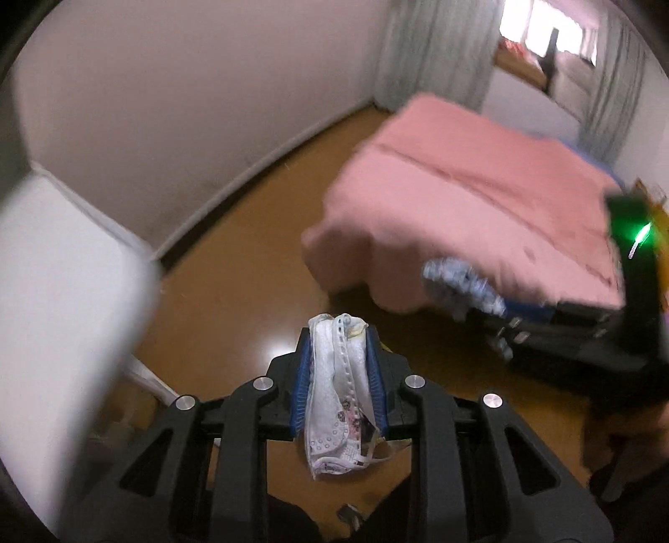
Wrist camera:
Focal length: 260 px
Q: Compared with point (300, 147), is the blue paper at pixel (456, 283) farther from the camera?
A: Nope
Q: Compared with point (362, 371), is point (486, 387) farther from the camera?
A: Yep
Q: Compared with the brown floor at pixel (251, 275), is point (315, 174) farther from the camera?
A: Yep
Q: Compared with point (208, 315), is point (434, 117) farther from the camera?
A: Yep
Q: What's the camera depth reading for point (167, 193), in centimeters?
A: 71.9 cm from the camera.
